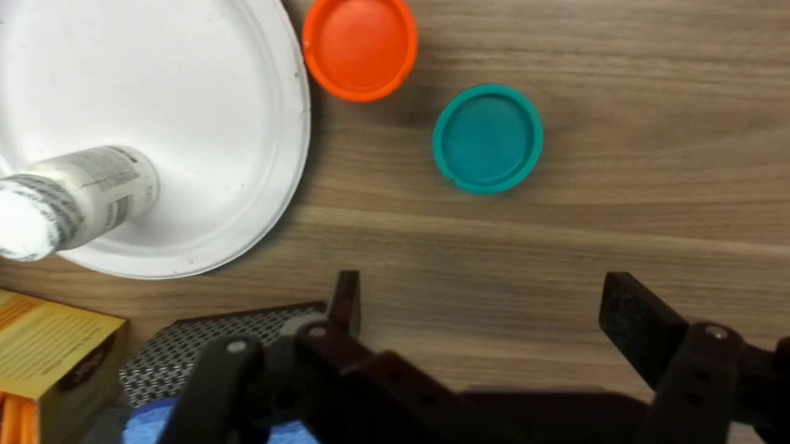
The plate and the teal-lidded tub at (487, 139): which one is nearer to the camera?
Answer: the teal-lidded tub
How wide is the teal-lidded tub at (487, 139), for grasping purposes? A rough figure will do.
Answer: The teal-lidded tub at (487, 139): about 5 cm.
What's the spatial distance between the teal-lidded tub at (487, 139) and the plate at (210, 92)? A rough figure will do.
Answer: Roughly 16 cm.
